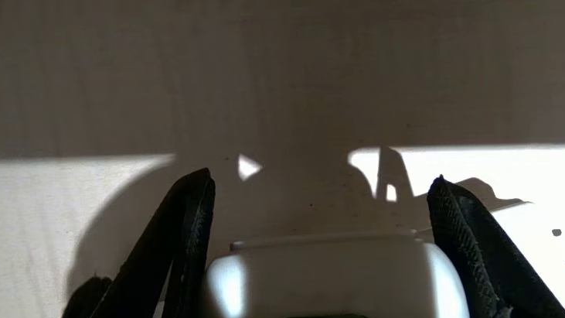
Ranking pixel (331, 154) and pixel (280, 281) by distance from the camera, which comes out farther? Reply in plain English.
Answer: Pixel (331, 154) sits farther back.
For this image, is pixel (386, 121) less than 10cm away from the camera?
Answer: no
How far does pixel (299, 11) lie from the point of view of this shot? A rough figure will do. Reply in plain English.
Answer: Roughly 20cm.
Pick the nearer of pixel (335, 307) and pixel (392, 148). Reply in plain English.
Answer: That's pixel (335, 307).
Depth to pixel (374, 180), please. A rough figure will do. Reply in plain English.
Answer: Around 20cm.
